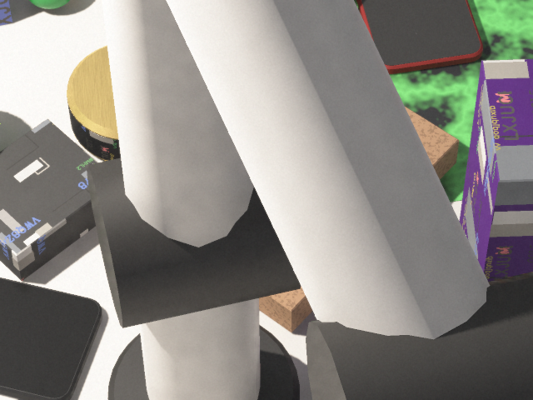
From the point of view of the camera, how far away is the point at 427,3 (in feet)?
4.222

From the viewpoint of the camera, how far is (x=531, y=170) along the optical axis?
97.7 cm

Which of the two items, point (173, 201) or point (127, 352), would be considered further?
point (127, 352)

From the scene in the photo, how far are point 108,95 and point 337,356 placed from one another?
561 mm

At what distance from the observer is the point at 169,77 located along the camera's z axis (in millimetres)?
805

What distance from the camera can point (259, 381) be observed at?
3.495 ft

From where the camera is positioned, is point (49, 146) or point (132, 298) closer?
point (132, 298)

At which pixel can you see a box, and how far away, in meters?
[501,170], 0.977 meters

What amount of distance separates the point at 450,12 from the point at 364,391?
656 millimetres

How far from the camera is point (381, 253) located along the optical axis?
0.680 m

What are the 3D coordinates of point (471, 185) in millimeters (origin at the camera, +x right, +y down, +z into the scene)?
(122, -9, 1083)

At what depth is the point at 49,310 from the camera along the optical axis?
1138 mm

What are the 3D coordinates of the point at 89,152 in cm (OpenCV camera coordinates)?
(-11.8, -3.2, 121.6)

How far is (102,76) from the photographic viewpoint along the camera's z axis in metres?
1.215

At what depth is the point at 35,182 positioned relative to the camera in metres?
1.170

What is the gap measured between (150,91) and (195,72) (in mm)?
24

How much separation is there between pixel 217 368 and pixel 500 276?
176mm

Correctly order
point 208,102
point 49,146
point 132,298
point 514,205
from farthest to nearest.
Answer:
point 49,146
point 514,205
point 132,298
point 208,102
